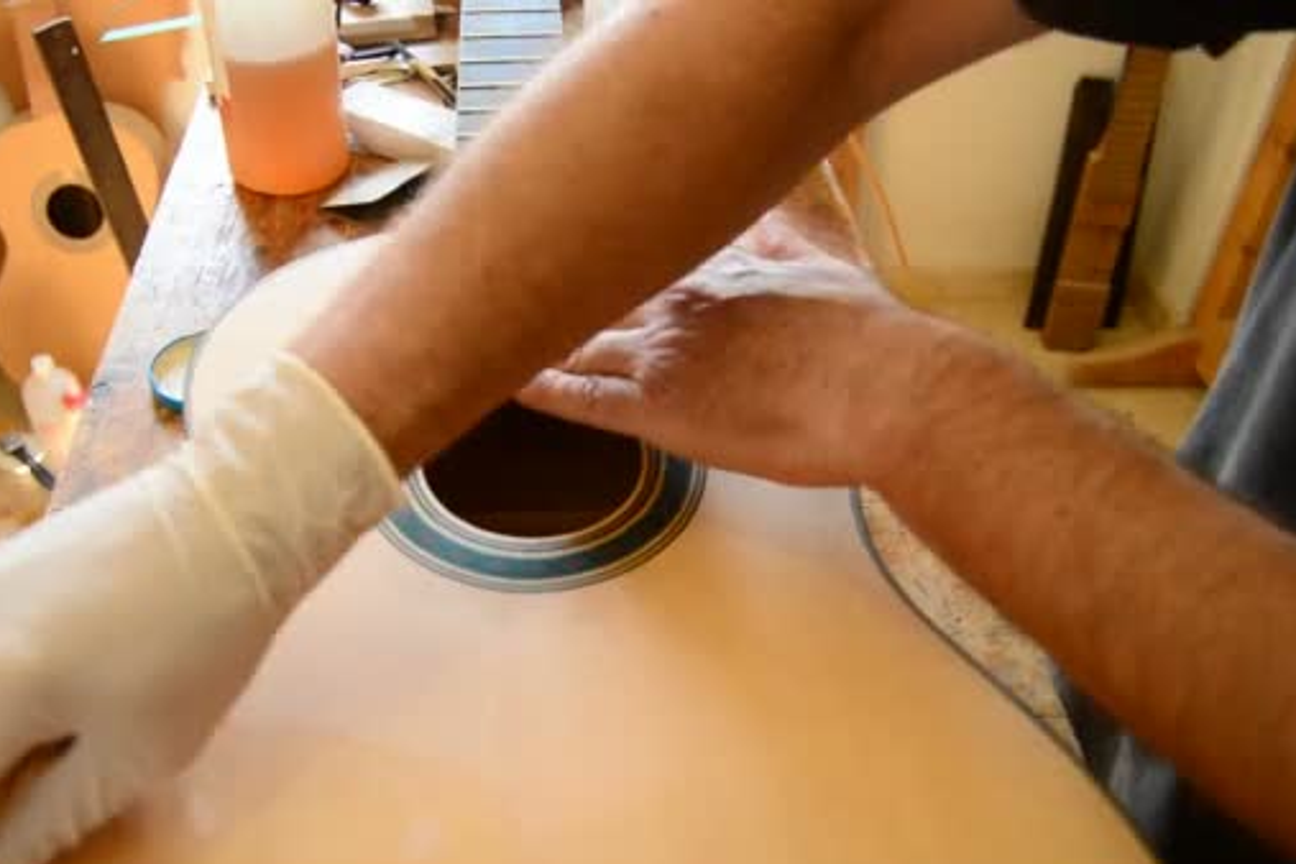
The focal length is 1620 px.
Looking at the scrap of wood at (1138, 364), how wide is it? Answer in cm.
Looks like 6.8 centimeters.
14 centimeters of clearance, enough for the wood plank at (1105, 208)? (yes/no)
yes
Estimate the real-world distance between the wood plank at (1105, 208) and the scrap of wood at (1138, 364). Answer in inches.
About 10.3 inches apart.
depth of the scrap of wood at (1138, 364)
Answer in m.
The camera is 2.655 meters from the scrap of wood at (1138, 364).
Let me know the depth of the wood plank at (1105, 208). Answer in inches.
Roughly 103.4 inches.
